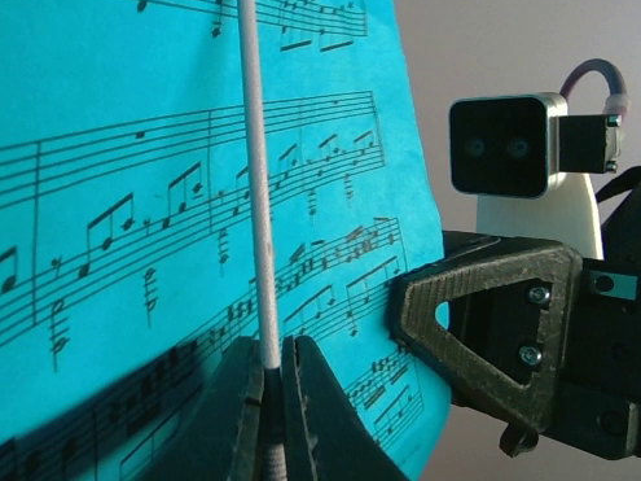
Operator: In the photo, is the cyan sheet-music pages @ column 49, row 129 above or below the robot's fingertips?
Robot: above
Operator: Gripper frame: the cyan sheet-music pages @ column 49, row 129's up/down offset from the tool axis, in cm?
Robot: up by 5.3 centimetres
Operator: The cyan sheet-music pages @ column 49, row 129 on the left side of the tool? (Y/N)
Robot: Y
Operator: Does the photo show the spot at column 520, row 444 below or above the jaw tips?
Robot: below
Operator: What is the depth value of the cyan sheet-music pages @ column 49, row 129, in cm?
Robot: approx. 5.7 centimetres
